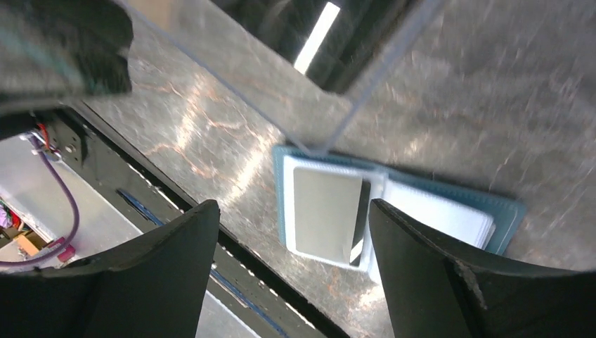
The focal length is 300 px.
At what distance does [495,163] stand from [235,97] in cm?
17.5

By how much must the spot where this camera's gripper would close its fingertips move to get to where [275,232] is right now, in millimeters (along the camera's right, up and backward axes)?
(-19, -41, -139)

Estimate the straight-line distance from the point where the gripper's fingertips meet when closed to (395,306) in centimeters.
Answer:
6.3

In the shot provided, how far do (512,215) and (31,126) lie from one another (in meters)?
0.523

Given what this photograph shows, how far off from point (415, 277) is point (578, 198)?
12.4 centimetres

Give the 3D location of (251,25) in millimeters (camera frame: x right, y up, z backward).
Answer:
(-28, 92, -192)

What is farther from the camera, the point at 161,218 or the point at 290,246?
the point at 161,218

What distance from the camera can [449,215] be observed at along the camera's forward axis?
176 mm

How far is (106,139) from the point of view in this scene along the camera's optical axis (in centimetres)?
36.0

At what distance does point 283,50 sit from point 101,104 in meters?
0.242

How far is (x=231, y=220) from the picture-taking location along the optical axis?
1.033 ft

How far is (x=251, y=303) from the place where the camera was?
1.263ft

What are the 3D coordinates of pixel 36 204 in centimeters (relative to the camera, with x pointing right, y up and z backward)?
(-55.1, -7.3, -63.6)

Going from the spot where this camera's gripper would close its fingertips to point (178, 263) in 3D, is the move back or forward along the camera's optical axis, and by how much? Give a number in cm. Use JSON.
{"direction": "back", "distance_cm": 5.3}

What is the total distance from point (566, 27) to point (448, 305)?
0.129 metres

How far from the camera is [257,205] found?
282 mm

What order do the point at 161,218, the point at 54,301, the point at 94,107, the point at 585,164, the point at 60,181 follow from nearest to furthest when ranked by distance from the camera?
the point at 54,301 < the point at 585,164 < the point at 94,107 < the point at 161,218 < the point at 60,181

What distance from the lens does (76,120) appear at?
36.7cm

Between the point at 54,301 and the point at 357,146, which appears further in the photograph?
the point at 357,146

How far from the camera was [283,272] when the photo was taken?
317 millimetres

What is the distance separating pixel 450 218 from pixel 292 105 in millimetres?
122

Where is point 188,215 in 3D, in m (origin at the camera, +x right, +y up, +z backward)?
(-0.042, -0.017, -0.118)

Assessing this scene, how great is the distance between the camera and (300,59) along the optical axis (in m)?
0.188

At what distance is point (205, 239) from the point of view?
0.125 meters

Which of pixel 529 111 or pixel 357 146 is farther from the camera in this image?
pixel 357 146

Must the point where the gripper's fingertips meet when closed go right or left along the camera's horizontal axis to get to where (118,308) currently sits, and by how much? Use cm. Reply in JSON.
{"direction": "left", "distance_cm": 3.7}

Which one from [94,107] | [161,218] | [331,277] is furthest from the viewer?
[161,218]
